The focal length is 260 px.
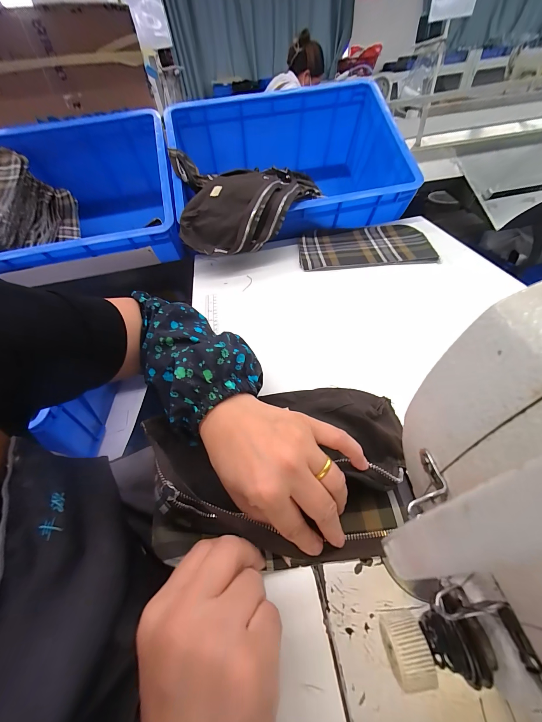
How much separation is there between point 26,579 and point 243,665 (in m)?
0.203

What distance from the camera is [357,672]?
0.565ft

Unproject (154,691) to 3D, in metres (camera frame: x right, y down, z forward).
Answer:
(-0.056, 0.159, 0.126)

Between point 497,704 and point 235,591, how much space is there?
174mm

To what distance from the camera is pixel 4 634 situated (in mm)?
186

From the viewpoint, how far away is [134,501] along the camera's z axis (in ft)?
1.314

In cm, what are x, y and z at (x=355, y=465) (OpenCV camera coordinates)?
(6.9, 8.5, 21.1)

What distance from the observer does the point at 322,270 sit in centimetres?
49.9

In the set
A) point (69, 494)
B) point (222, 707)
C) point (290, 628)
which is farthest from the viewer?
point (69, 494)

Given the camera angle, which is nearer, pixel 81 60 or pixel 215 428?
pixel 215 428

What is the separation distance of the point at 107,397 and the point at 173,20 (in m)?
2.572

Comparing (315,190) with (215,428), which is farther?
(315,190)

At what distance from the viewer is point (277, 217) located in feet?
1.651

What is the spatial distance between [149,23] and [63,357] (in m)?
1.483

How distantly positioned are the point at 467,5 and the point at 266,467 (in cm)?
223.5

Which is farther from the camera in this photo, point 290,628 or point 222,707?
point 290,628

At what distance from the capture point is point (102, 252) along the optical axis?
0.535 metres

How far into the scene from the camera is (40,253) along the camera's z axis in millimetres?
503

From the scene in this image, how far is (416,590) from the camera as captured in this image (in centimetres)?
19.5

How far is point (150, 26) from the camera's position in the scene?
995 millimetres

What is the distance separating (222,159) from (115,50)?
0.998 feet

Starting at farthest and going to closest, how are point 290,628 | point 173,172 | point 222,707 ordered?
point 173,172 → point 290,628 → point 222,707

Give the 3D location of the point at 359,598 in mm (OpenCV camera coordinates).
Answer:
(66, 178, 196)
